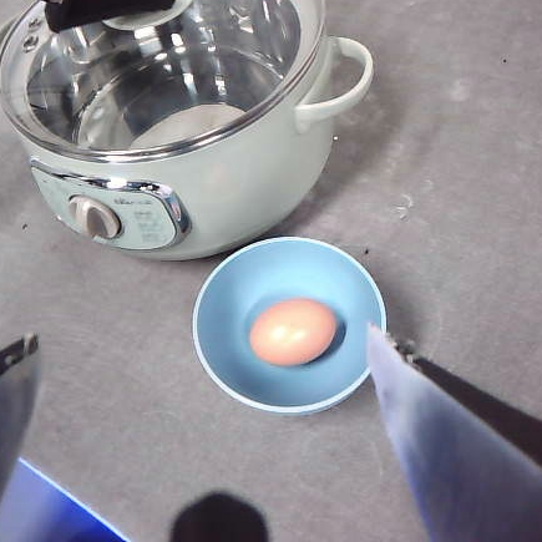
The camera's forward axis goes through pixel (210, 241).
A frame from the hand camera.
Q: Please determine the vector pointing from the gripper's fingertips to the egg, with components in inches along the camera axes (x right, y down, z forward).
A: (2.1, 1.3, 9.1)
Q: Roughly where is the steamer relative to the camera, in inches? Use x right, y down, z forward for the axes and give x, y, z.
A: (0.4, -1.5, 14.4)
